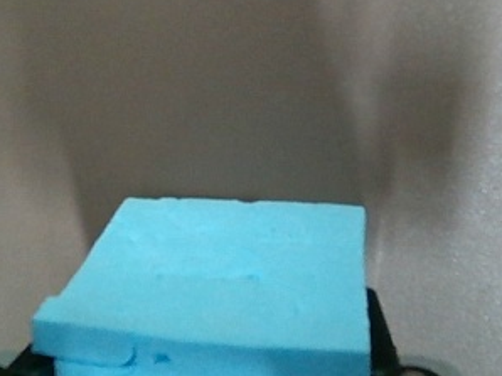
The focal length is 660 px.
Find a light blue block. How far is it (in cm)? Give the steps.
Pixel: (204, 338)
Opposite edges: (36, 344), (368, 344)
Span in pixels = 368 − 36 = 332 px
Actual span ≈ 6.0 cm
Distance from the camera = focal length × actual span / span in pixels = 660 × 6.0 / 332 = 11.9 cm
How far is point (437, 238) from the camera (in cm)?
16.0
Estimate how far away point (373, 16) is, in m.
0.148
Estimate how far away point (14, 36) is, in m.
0.166
